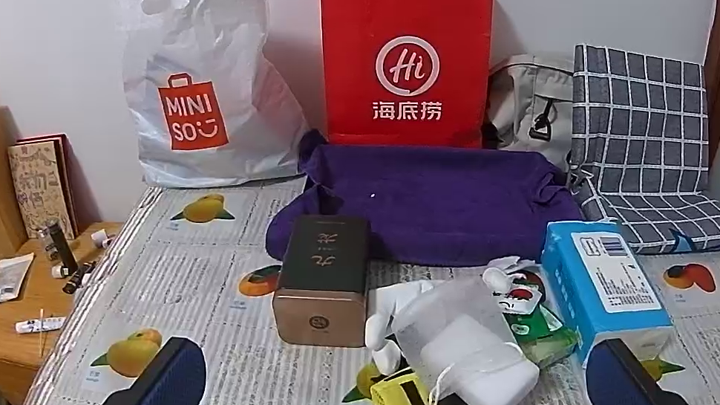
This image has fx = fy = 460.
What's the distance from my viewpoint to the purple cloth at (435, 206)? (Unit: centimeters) 59.2 centimeters.
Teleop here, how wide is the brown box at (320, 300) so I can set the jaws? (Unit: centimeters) 7.7 centimeters.
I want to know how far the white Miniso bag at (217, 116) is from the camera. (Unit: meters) 0.528 meters.
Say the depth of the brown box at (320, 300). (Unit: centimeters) 37.6 centimeters.
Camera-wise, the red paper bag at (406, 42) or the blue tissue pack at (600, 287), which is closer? The blue tissue pack.
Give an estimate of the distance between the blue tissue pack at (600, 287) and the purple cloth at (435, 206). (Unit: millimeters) 254 millimeters.
